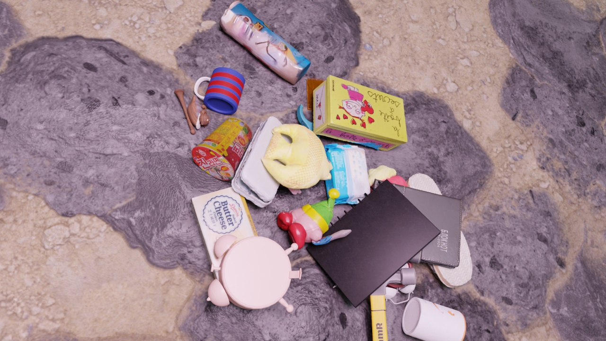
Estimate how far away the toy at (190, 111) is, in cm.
95.1
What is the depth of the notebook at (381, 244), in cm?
91.2
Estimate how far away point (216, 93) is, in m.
0.931
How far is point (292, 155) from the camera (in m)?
0.887
